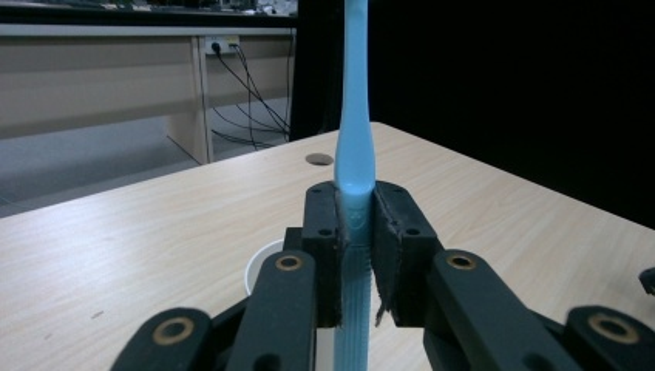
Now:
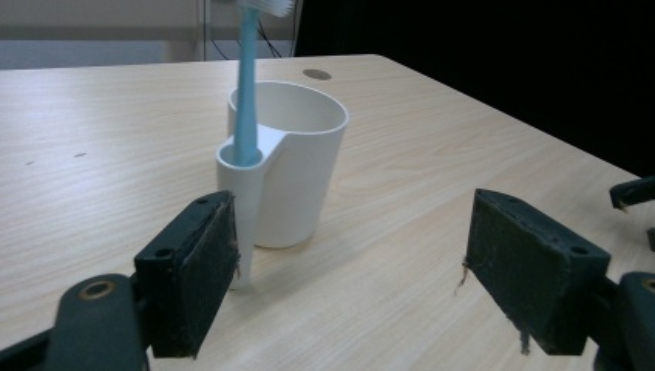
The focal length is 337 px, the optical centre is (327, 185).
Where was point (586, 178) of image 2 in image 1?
[608, 245]
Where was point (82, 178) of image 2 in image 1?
[102, 347]
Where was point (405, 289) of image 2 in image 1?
out of view
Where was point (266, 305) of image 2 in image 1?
out of view
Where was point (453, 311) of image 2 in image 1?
out of view
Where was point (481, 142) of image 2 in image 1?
[494, 218]
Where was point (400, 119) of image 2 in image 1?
hidden
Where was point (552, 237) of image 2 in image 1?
on the gripper
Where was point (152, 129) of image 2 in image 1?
[166, 264]
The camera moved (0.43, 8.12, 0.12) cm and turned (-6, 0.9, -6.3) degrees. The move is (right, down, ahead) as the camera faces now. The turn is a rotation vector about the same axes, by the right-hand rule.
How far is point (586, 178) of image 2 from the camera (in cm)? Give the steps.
Same point in image 1: (608, 245)
Lens distortion: small
Without the rotation = (608, 245) rotated by (6, -0.9, 6.3) degrees = (588, 238)
Shift in y = 238 − 178 = 60 px
Pixels from centre = 238 − 185 = 53 px
Depth = (focal length × move down − pixels from centre × move ahead) / shift = (337 × 8.12 − 53 × 0.12) / 60 = (2736.44 − 6.36) / 60 = 2730.08 / 60 = 45.5 cm
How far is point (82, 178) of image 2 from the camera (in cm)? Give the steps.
Same point in image 1: (102, 347)
Lens distortion: small
Without the rotation = (102, 347) rotated by (6, -0.9, 6.3) degrees = (89, 282)
Shift in y = 282 − 178 = 104 px
Pixels from centre = 282 − 185 = 97 px
Depth = (focal length × move down − pixels from centre × move ahead) / shift = (337 × 8.12 − 97 × 0.12) / 104 = (2736.44 − 11.64) / 104 = 2724.8 / 104 = 26.2 cm
